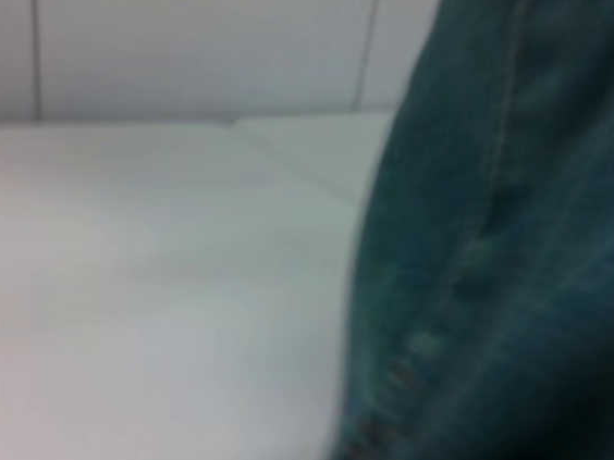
Q1. Determine the distance from the surface at x=37, y=14 to the surface at x=241, y=147. Report lengths in m. Just the number.
A1. 0.216

Q2. Distance of the surface at x=96, y=172 from the lens? Report lengths in m. Just the number.
A2. 0.556

Q3. Please report the distance between the lens and the surface at x=203, y=149. Report lengths in m. Just the number.
A3. 0.653

Q4. The surface at x=273, y=310: more than 0.2 m from the lens or not? (yes/no)
A4. yes

Q5. Give me the direct distance from the surface at x=310, y=369 to the surface at x=203, y=149. Report lengths in m. Just the number.
A5. 0.373

Q6. Does the surface at x=310, y=369 appear closer to the camera than the surface at x=123, y=285 in this picture? (yes/no)
A6. yes

Q7. depth of the surface at x=241, y=147
Report lengths in m. Just the number.
A7. 0.677

